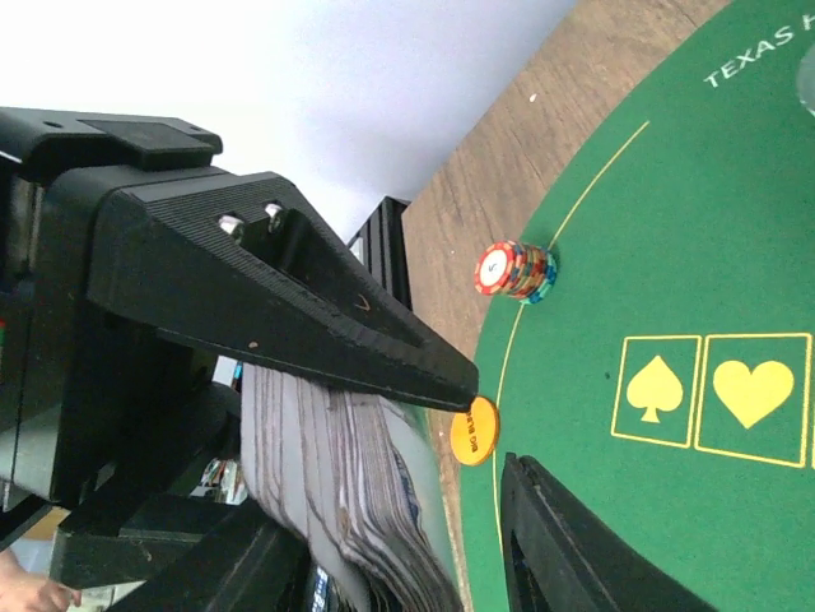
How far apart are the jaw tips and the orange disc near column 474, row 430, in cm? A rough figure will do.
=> About 27cm
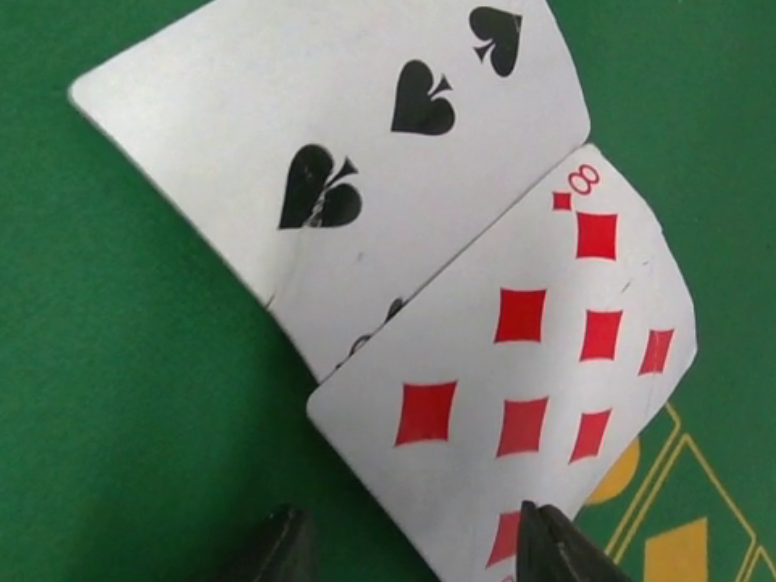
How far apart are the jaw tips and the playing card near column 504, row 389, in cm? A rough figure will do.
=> About 3cm
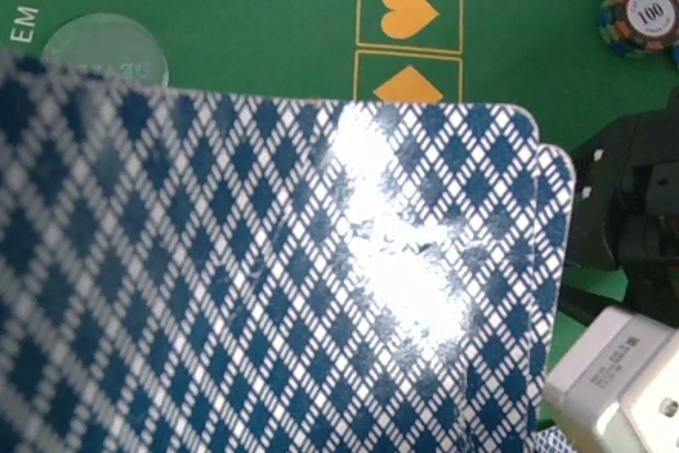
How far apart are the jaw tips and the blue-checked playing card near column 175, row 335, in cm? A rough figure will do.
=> About 5cm
